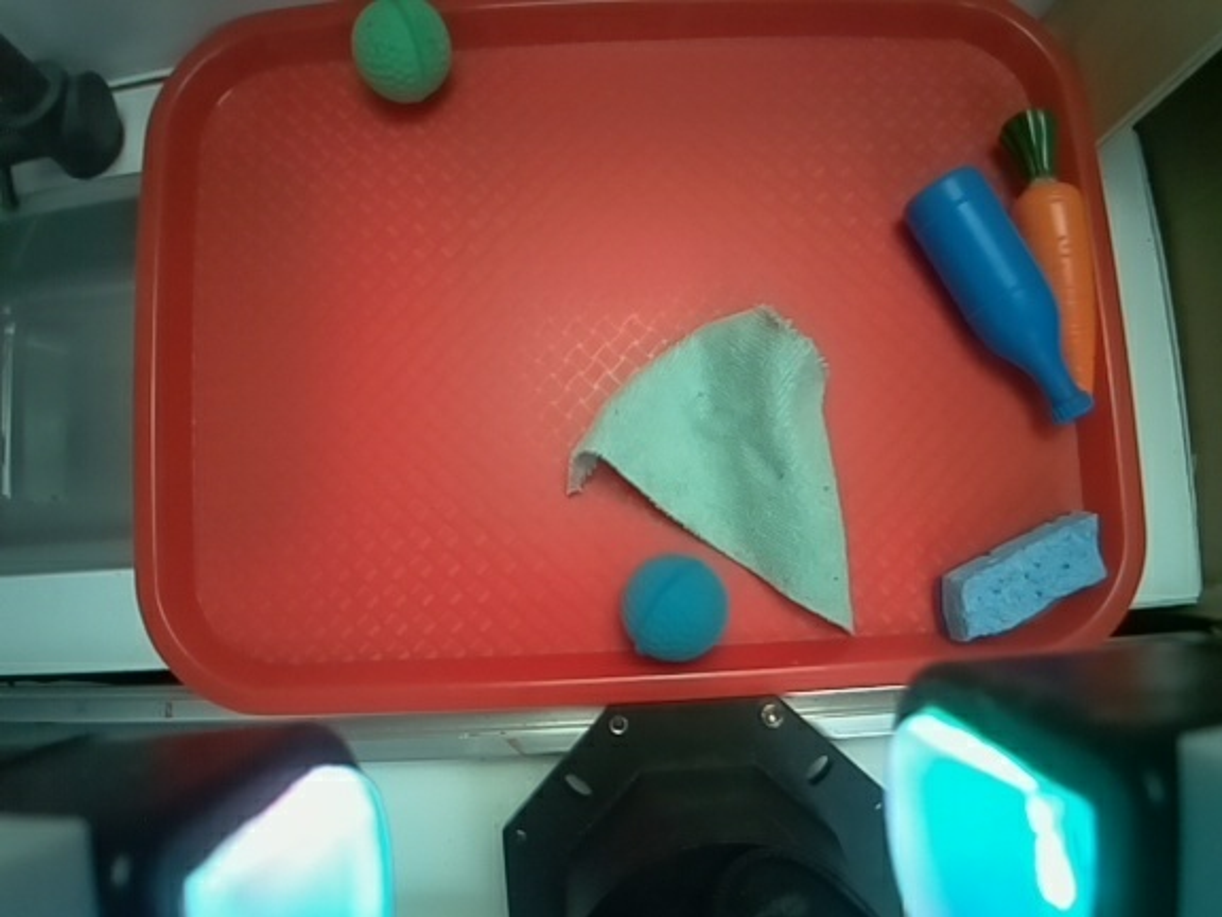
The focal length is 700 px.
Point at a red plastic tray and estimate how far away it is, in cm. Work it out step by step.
Location: (425, 425)
Opposite edges: (136, 357), (1125, 357)
Apparent span = 1125 - 136 = 989 px
Physical span ≈ 40.0 cm
Depth = focal length · physical span / apparent span = 700 · 40.0 / 989 = 28.3 cm
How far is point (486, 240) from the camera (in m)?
0.29
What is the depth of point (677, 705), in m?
0.26
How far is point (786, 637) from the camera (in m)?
0.28
